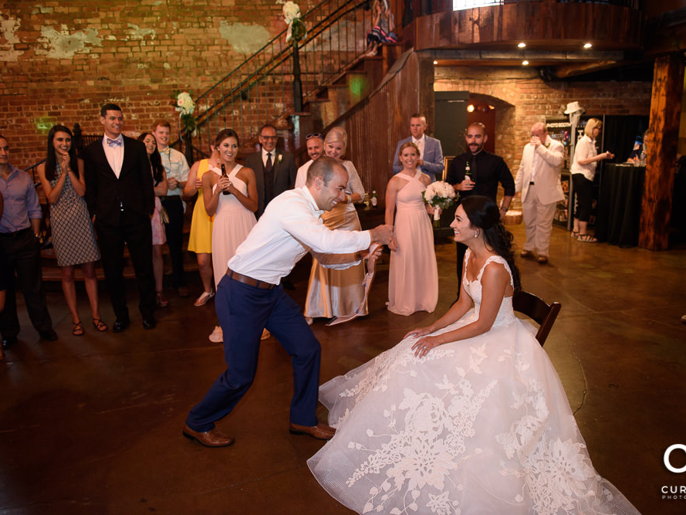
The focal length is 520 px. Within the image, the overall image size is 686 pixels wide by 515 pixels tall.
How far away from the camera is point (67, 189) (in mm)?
4638

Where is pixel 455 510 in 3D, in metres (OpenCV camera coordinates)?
(0.49, 1.09, 2.26)

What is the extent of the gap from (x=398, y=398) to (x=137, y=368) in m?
2.43

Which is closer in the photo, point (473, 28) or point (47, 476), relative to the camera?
point (47, 476)

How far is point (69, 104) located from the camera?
995cm

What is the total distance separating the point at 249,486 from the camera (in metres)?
2.67

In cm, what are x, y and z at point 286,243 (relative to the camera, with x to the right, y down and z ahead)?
(-29, -7, 270)

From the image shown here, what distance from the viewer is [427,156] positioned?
19.2ft

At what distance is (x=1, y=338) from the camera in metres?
4.80

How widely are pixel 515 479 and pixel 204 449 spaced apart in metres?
1.71

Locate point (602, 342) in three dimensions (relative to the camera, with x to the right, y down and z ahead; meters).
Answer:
(2.16, 0.71, 4.34)

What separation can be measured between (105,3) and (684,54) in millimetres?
9605

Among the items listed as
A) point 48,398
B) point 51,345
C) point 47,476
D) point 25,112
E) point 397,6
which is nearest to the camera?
point 47,476

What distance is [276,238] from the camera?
267 centimetres

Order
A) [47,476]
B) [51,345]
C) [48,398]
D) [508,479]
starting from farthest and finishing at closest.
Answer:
[51,345] → [48,398] → [47,476] → [508,479]

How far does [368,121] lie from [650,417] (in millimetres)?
5525

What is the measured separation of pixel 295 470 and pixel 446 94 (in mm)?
7288

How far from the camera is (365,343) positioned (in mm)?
4459

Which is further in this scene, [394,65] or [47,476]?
[394,65]

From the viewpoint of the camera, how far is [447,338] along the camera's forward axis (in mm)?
2667

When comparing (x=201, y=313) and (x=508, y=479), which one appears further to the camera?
(x=201, y=313)

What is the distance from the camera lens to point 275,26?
10229 mm

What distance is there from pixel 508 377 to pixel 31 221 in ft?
14.0
